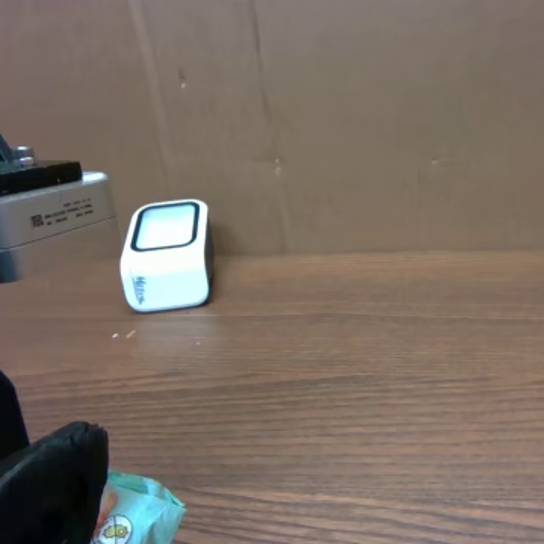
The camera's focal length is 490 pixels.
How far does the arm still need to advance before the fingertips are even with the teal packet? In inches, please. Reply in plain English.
The axial distance from the jaws to the teal packet is 2in.
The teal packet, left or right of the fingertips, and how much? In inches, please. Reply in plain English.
The side offset from the fingertips to the teal packet works out to 3in to the left.
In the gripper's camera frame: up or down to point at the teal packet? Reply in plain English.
From the wrist cam's viewpoint, getting the tool on the teal packet means going down.
